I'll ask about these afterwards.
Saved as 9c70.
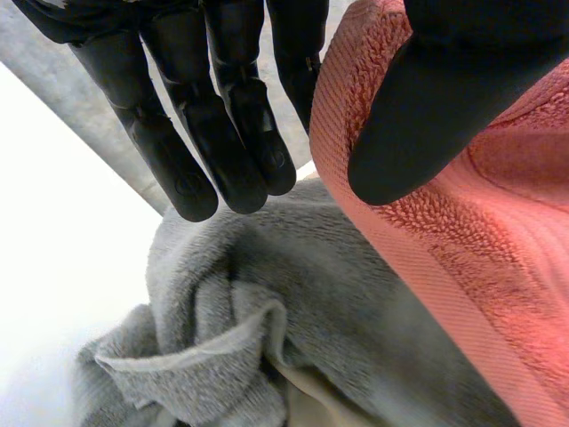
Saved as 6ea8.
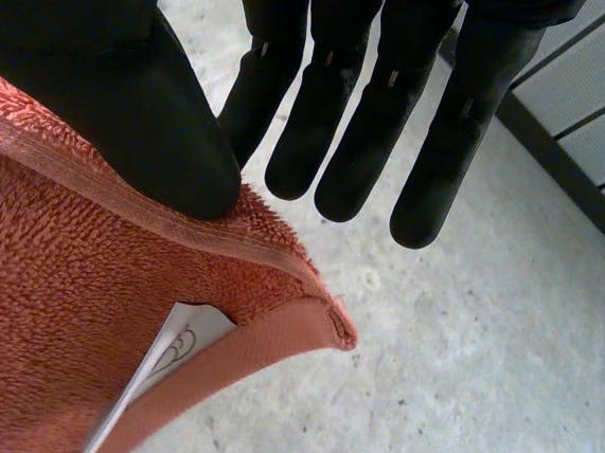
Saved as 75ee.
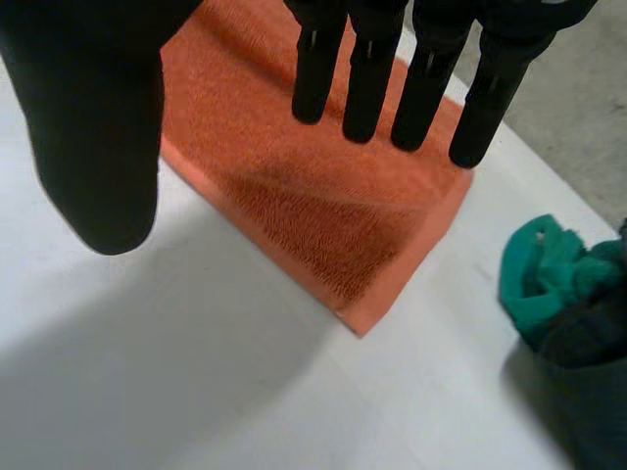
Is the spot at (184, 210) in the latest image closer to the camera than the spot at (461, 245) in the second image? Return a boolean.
true
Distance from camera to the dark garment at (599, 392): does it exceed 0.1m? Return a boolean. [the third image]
true
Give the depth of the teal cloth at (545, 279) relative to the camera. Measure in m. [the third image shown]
around 0.261m
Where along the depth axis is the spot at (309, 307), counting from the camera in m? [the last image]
around 0.187m
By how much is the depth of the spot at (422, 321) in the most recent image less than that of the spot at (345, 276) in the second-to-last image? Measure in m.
0.481m
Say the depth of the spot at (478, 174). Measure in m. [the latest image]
around 0.391m
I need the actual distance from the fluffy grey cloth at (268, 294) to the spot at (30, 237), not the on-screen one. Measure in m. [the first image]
around 0.377m
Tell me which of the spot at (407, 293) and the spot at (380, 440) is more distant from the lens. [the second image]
the spot at (407, 293)
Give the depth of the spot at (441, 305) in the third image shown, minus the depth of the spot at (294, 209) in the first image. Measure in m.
0.040m
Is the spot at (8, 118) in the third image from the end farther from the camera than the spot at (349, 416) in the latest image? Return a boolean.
true
